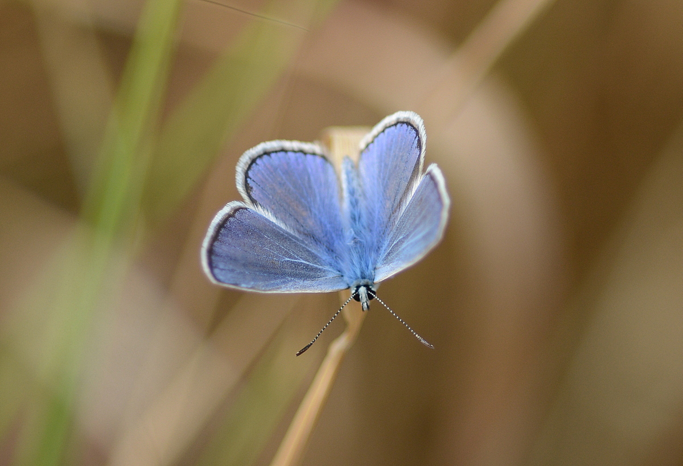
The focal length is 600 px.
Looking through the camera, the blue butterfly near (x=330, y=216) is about 6.6 centimetres away.
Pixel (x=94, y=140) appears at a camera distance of 8.3 centimetres.
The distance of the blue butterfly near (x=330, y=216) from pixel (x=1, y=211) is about 4.7 centimetres.
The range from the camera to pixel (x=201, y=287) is 8.4 centimetres.
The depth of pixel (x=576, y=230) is 8.5 centimetres.
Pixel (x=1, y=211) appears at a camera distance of 8.0 centimetres.
